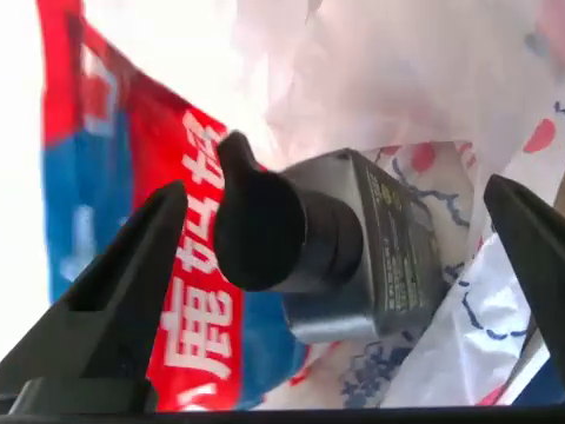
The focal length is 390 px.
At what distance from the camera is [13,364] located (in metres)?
0.068

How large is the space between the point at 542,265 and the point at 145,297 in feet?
0.312

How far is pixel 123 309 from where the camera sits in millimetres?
80

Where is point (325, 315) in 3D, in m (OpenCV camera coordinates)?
(0.015, 0.035, 0.130)

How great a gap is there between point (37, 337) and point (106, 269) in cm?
1.9

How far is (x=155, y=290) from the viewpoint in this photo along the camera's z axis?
0.098 metres

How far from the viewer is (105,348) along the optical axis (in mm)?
73

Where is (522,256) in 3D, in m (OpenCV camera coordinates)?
(0.064, 0.012, 0.099)

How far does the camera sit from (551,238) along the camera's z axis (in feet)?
0.285

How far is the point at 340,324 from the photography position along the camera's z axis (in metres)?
0.129

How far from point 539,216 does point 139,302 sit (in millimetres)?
100

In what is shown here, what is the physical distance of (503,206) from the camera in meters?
0.108

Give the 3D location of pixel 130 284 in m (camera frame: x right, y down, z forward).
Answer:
(-0.032, 0.015, 0.083)

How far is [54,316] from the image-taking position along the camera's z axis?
7.6cm

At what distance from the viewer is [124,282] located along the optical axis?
0.083 metres
